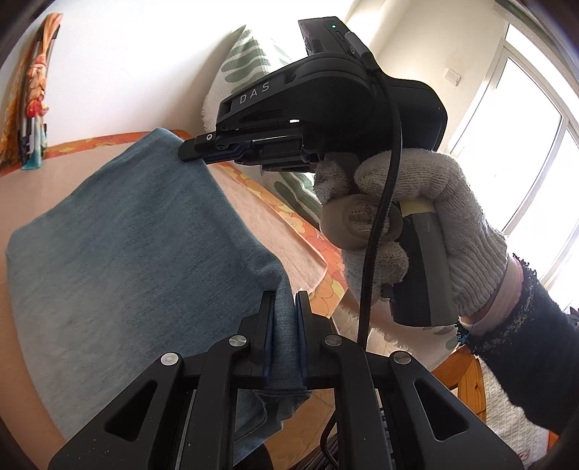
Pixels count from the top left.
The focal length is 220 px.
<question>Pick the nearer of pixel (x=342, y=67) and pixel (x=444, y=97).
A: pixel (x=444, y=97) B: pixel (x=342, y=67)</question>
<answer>B</answer>
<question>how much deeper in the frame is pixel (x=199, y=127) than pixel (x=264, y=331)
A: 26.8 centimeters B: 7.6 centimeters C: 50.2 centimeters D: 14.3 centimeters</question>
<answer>C</answer>
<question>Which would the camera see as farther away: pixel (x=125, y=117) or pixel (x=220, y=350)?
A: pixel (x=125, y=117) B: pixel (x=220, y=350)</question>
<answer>A</answer>
